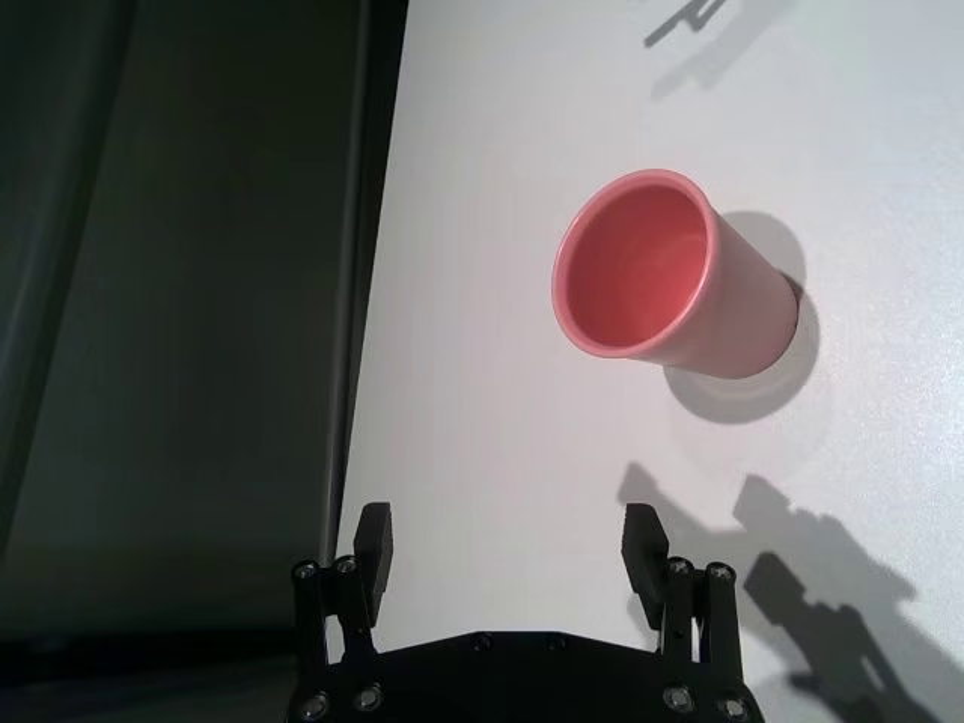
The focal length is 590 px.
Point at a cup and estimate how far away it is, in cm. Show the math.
Pixel: (672, 286)
Endpoints: (557, 251), (801, 292)
Size in pixels = sqrt((801 - 557)^2 + (292 - 251)^2) = 247 px
Real size: about 10.2 cm
Distance = focal length * real size / size in pixels = 590 * 10.2 / 247 = 24.4 cm
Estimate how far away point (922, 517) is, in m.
0.190
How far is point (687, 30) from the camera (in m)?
0.309
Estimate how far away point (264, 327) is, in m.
0.930
